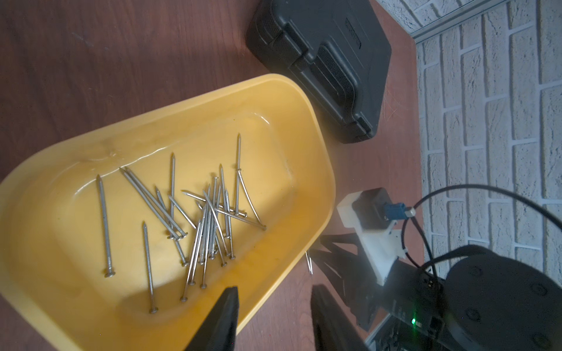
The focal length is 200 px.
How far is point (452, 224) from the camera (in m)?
0.625
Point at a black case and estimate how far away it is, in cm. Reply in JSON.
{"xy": [320, 41], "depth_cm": 23.1}
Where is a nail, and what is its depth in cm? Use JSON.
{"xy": [110, 272], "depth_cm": 15.8}
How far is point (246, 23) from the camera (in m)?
0.242
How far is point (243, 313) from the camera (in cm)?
16.3
